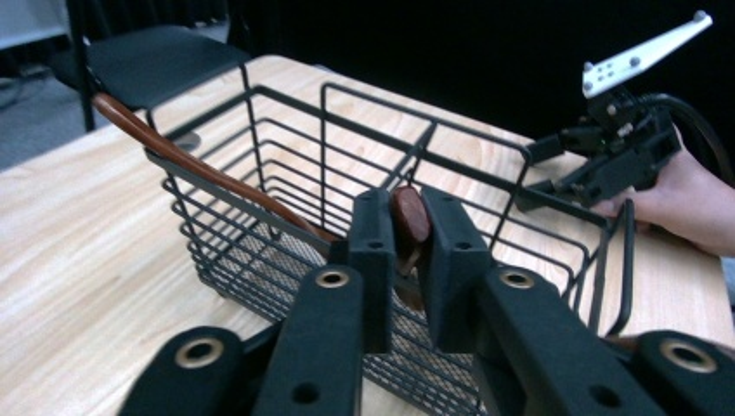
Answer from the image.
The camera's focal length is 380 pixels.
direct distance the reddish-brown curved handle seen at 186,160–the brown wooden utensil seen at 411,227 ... 12.7 cm
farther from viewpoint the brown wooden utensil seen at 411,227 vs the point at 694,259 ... The point at 694,259
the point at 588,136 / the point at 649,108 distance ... 6.8 cm
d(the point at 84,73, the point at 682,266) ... 98.0 cm
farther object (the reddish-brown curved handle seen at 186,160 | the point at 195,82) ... The point at 195,82
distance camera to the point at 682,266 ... 32.3 cm
